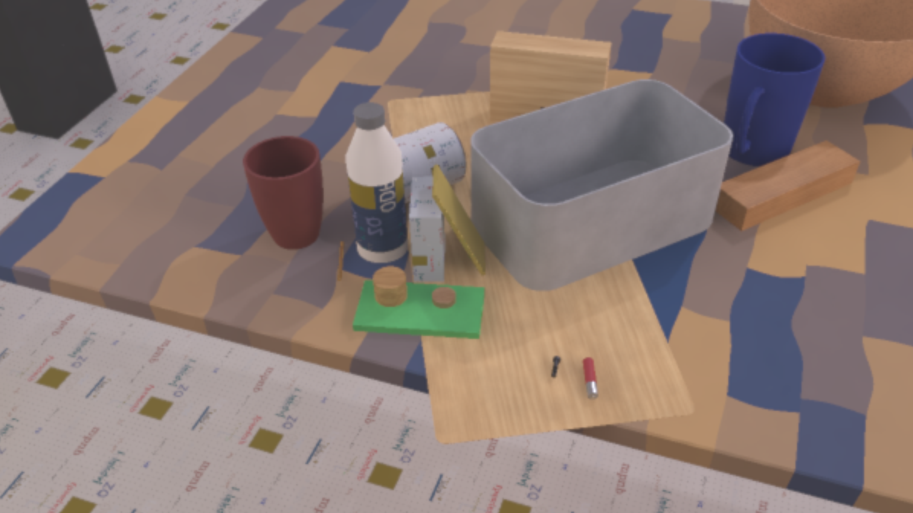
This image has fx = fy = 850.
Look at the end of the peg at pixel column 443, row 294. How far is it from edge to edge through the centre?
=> 1.0 inches.
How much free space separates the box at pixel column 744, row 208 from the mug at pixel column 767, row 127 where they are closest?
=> 0.8 inches.
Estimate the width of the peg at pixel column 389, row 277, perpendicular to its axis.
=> 1.3 inches.
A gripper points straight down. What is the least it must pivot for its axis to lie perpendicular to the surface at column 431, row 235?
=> 90°.
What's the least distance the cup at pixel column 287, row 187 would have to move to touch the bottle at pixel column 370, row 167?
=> 1.3 inches.
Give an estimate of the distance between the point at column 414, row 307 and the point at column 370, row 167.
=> 5.8 inches.
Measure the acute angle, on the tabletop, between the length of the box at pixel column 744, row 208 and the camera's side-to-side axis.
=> 30°.
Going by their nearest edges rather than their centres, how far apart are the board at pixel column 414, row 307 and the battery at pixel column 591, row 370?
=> 4.1 inches.
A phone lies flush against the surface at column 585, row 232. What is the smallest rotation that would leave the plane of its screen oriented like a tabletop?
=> 90°.
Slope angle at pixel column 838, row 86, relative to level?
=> 62°.
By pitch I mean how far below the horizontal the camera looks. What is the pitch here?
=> 41°.
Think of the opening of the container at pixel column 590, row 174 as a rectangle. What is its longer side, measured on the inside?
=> 9.9 inches.
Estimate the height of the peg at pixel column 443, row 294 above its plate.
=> 0.3 inches.
